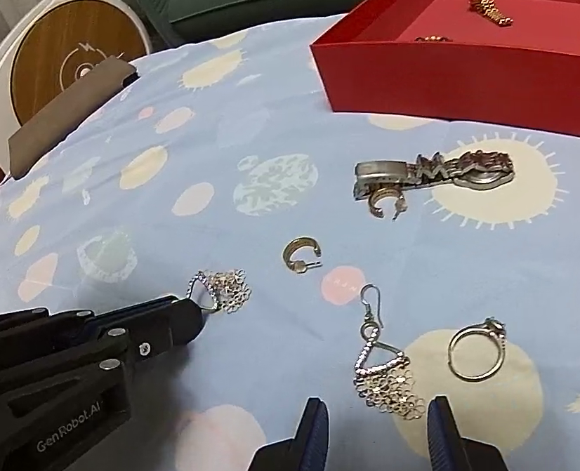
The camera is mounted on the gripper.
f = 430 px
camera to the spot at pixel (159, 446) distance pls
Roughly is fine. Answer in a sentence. The range from the camera to the spot at pixel (159, 446) is 159 mm.
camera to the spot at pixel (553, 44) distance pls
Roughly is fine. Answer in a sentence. The range from the camera to the spot at pixel (553, 44) is 257 mm.
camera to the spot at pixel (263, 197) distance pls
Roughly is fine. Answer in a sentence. The range from the camera to the spot at pixel (263, 197) is 238 mm.
